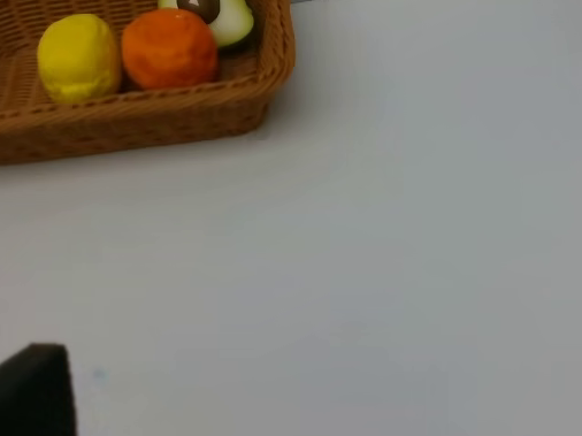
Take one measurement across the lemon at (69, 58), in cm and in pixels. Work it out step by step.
True size ~ 5.9 cm
Edge pixels: (38, 64), (118, 51)
Size in the image = sqrt((118 - 38)**2 + (64 - 51)**2) = 81 px
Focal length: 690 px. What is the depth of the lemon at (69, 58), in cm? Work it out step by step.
Depth = focal length * true size / size in the image = 690 * 5.9 / 81 = 50.3 cm
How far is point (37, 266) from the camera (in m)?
0.483
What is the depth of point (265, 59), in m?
0.565
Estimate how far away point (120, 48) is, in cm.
59.0
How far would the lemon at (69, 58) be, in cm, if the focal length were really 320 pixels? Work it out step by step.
Depth = focal length * true size / size in the image = 320 * 5.9 / 81 = 23.3 cm
